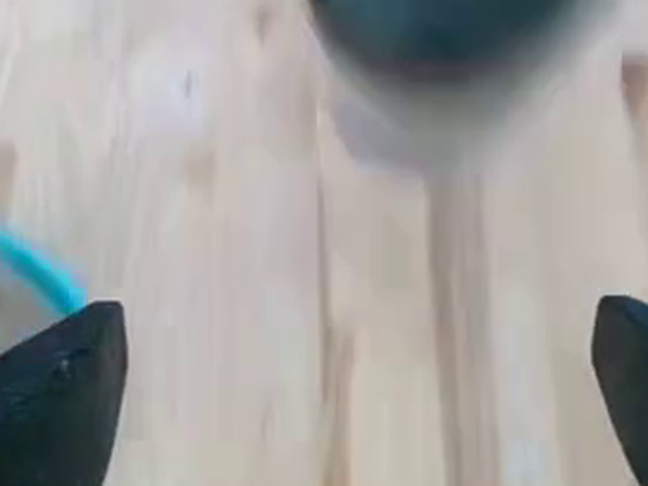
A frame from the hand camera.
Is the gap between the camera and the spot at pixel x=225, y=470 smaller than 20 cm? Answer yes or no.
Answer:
No
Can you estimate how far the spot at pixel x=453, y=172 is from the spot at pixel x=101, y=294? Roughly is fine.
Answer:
16 cm
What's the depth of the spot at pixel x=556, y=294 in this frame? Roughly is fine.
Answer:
33 cm
